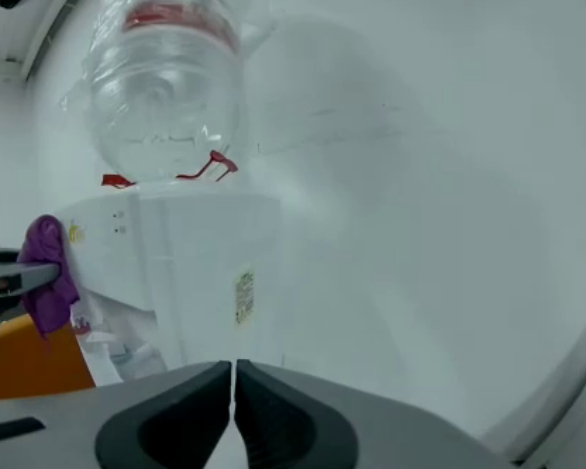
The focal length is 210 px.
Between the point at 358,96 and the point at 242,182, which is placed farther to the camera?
the point at 242,182

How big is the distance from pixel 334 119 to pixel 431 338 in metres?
0.514

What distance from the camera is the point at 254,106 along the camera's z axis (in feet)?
1.564

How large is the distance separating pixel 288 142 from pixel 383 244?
0.296 meters

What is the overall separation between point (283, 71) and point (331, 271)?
1.552 ft

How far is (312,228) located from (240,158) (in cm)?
24.2

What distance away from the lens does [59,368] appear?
1.280 feet

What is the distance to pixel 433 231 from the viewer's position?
16.18 inches

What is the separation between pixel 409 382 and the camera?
441 mm

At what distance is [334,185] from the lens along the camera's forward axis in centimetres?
45.5

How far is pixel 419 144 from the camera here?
15.77 inches

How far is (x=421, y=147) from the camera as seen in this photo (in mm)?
400

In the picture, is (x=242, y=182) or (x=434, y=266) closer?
(x=434, y=266)

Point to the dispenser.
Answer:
(190, 276)

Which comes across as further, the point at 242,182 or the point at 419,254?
the point at 242,182

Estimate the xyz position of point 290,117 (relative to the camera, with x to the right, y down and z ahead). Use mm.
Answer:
(4, -262, 461)

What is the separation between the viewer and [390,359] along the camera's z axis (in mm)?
452

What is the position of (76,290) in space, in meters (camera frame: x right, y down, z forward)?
(-0.287, 0.071, 0.186)
